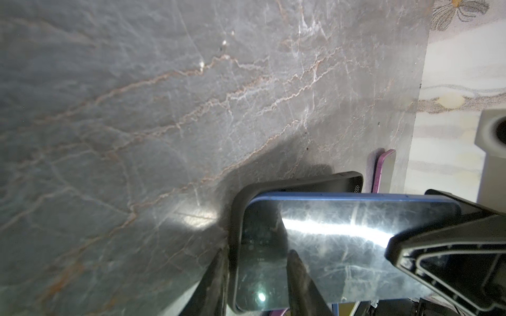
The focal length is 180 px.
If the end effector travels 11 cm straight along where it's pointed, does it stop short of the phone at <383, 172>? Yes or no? Yes
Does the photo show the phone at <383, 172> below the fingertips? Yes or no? No
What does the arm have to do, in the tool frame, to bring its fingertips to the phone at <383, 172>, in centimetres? 19.7 cm right; 5.7 cm down; 17.1 cm forward
